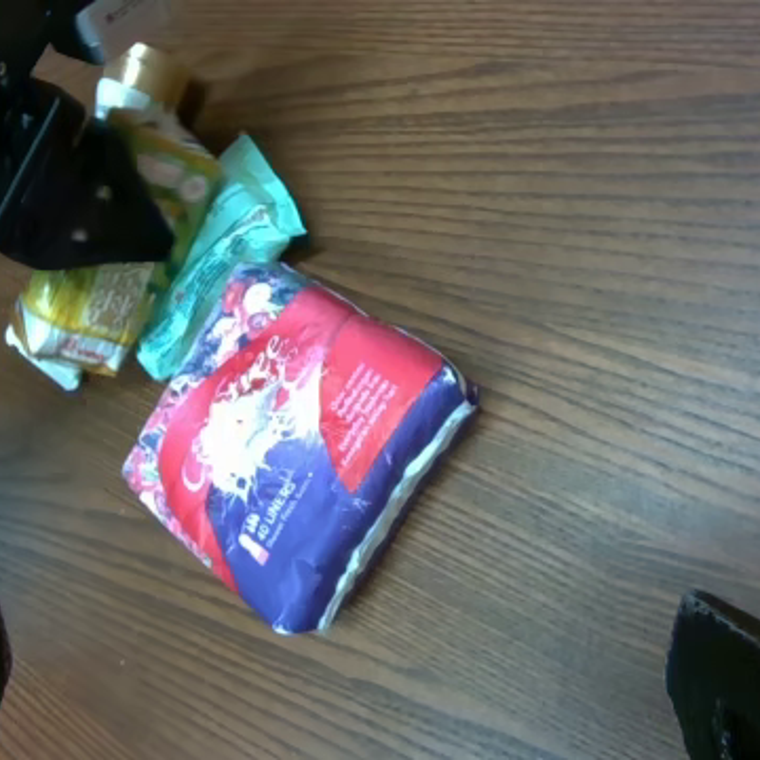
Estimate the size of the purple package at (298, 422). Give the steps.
Physical span ≈ 13.0 cm
Opposite edges: (204, 562), (369, 319)
Span in pixels = √((369 - 204)² + (562 - 319)²) = 294 px
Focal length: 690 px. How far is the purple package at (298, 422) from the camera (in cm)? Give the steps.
Distance from the camera = focal length × physical span / span in pixels = 690 × 13.0 / 294 = 30.5 cm
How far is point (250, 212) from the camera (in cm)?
35.6
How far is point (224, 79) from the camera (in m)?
0.422
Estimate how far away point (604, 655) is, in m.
0.269
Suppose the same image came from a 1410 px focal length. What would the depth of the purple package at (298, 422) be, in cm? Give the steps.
Distance from the camera = focal length × physical span / span in pixels = 1410 × 13.0 / 294 = 62.3 cm
